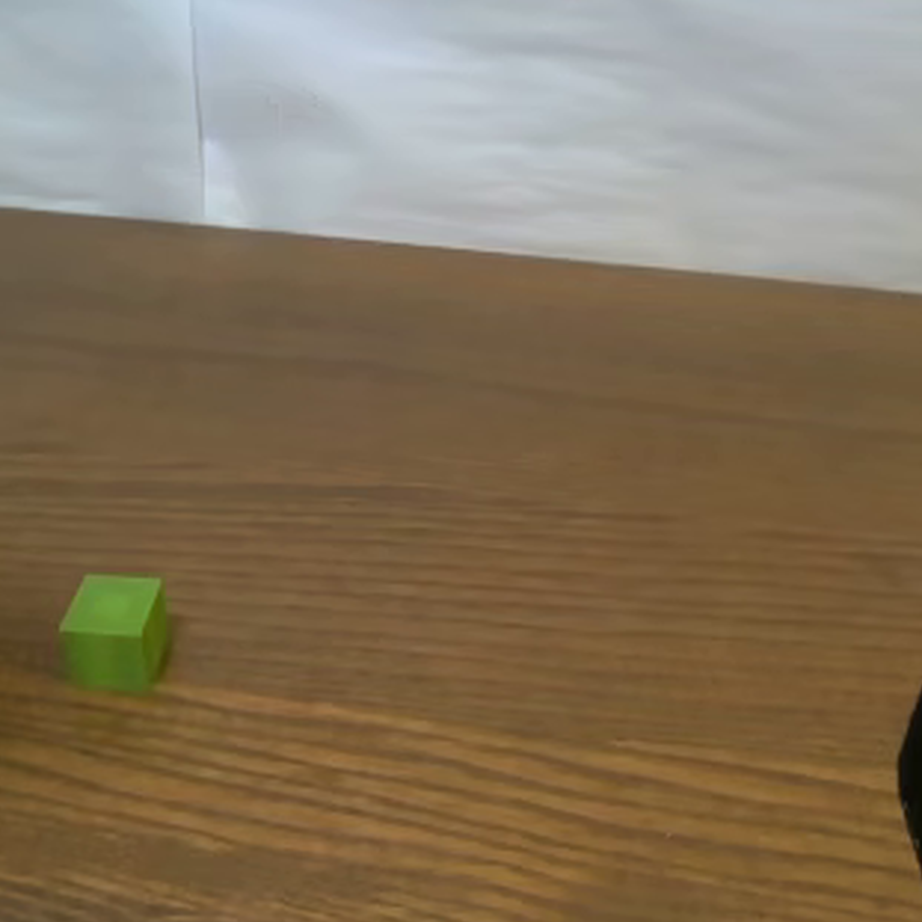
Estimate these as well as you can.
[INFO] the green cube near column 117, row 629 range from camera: 0.306 metres
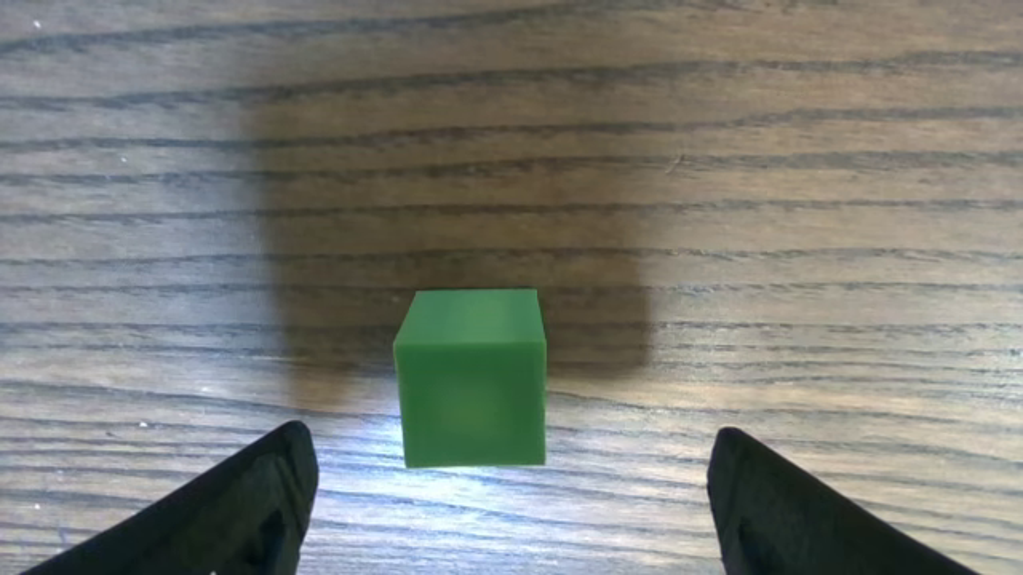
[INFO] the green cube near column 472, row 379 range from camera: 0.090 metres
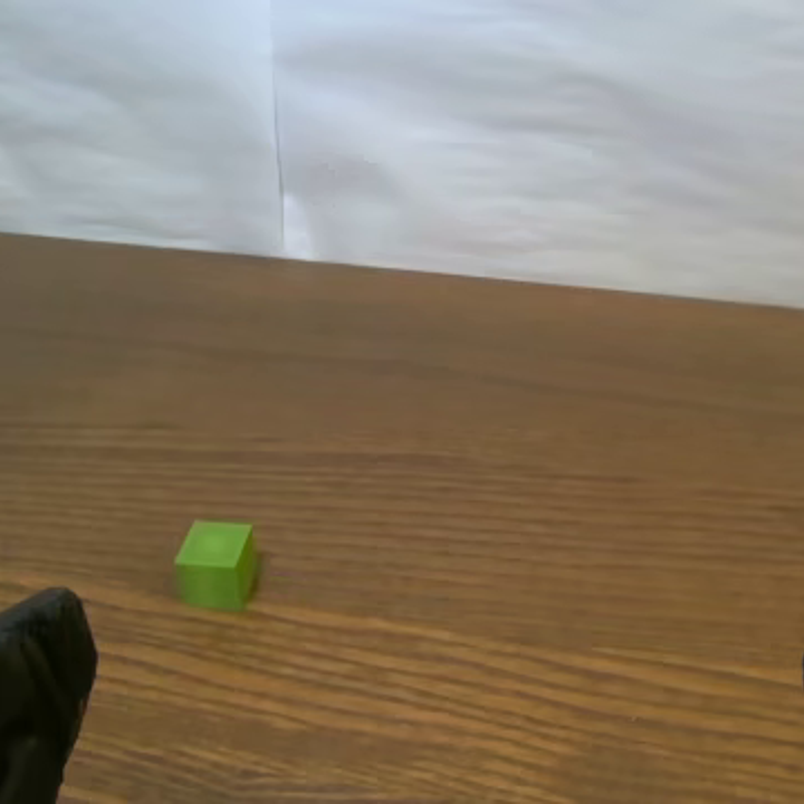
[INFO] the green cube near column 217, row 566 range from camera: 0.305 metres
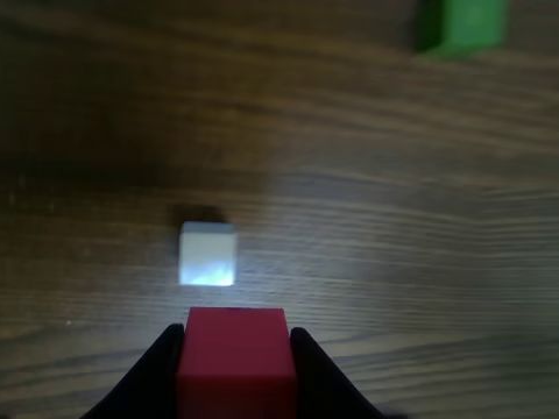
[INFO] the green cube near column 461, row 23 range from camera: 0.175 metres
